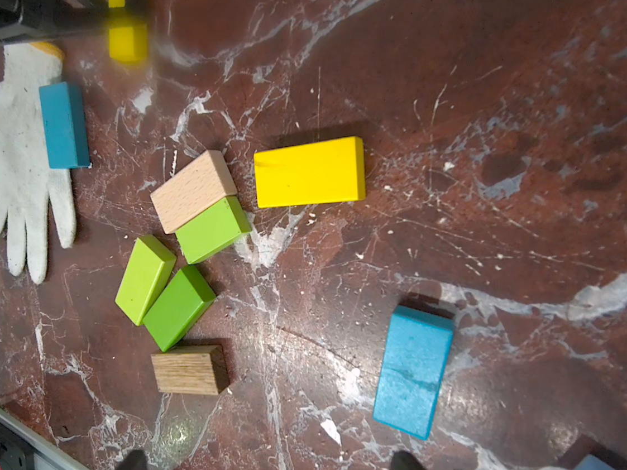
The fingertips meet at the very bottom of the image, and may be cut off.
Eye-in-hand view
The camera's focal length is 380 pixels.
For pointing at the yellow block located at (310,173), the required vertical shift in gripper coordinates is up.
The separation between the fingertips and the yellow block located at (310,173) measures 14.3 cm.
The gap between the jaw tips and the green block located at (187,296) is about 17.7 cm.
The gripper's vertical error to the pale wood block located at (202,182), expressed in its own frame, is 1.6 cm up.
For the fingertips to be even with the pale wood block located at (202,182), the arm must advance 17.1 cm.
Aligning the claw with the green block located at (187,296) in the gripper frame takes 5.7 cm left and 5.6 cm down.
